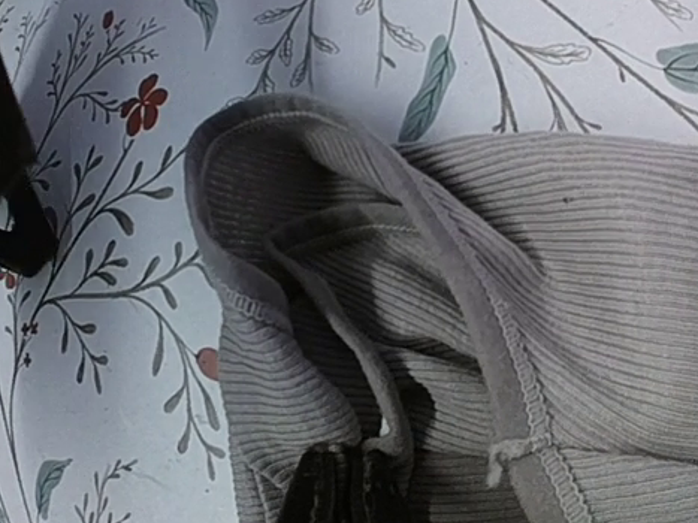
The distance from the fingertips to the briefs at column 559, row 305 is 0.053 metres.
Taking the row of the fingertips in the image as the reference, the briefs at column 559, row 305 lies above it.
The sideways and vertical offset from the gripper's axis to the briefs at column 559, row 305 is 0.040 metres to the right and 0.034 metres up.
